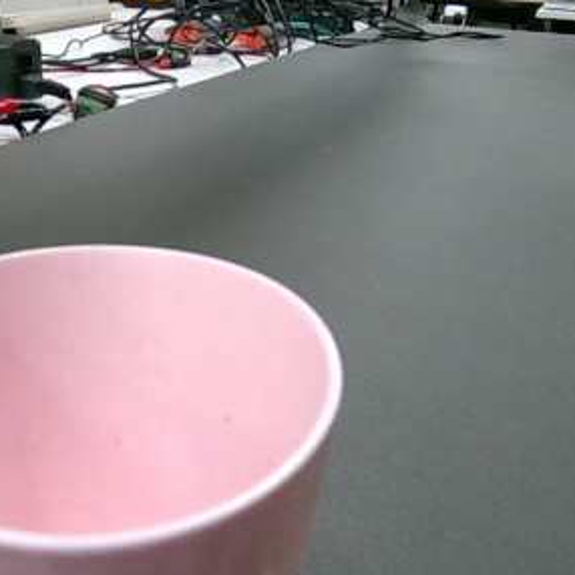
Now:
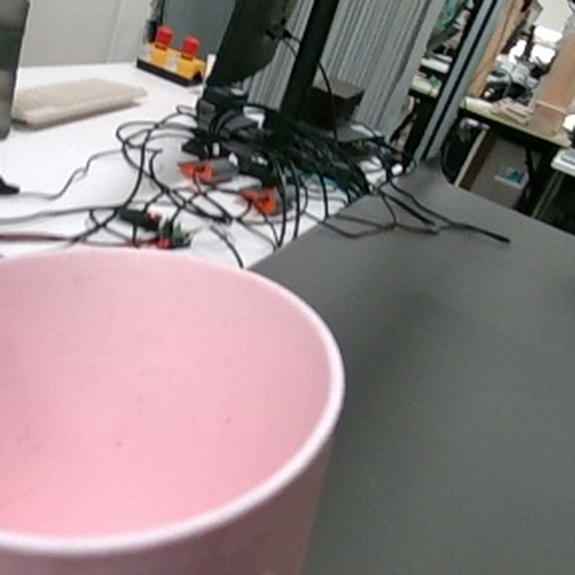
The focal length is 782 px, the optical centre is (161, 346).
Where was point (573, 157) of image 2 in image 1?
[556, 5]
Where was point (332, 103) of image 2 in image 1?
out of view
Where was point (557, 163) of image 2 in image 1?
[541, 13]
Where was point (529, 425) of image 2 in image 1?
[552, 102]
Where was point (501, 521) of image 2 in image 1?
[539, 138]
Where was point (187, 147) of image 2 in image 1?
[171, 19]
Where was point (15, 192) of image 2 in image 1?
hidden
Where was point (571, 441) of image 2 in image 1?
out of view
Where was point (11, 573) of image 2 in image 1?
on the gripper
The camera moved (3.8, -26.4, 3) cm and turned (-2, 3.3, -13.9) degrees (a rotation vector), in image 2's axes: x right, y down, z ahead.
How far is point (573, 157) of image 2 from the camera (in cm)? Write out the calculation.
Match in image 1: (556, 5)
Lens distortion: small
With the camera's turn undone = (556, 5) rotated by (2, -3.3, 13.9) degrees = (578, 82)
Disparity in y = 82 − 157 = -75 px
Pixels from centre = 82 − 346 = -264 px
Depth = (focal length × move down − pixels from centre × move ahead) / disparity = (782 × (-26.4) − (-264) × 3) / (-75) = (-20644.8 − (-792)) / (-75) = -19852.8 / (-75) = 264.7 cm
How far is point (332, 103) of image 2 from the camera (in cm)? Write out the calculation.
Match in image 1: out of view, so can't triangulate
Estimated depth ≈ 154.6 cm
